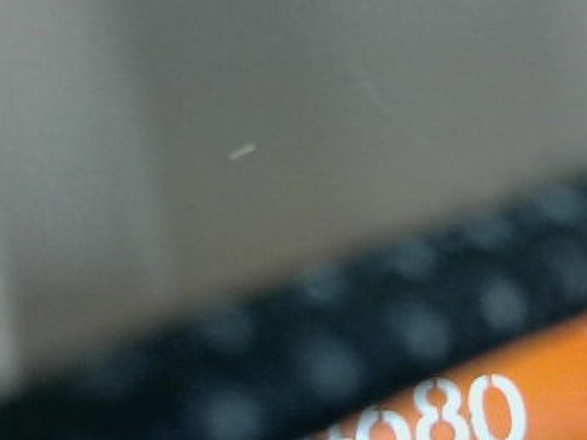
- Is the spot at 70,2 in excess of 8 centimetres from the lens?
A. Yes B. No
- A
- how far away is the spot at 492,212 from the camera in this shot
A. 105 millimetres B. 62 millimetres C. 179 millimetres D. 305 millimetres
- C
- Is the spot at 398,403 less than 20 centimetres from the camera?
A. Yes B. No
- A
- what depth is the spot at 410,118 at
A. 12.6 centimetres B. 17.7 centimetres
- B
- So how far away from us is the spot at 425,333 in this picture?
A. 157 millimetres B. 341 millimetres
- A
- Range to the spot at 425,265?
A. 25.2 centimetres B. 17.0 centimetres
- B
